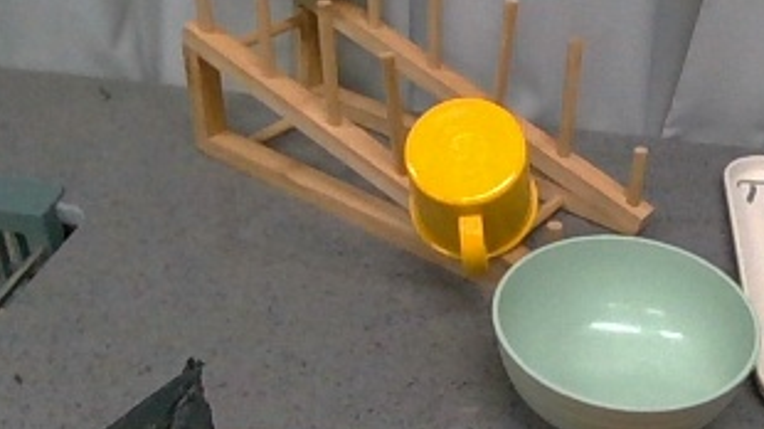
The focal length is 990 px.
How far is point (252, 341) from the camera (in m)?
0.548
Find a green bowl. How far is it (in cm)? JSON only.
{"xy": [629, 341], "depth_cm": 54.9}
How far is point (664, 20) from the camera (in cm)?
73.5
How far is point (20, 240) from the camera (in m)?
0.634
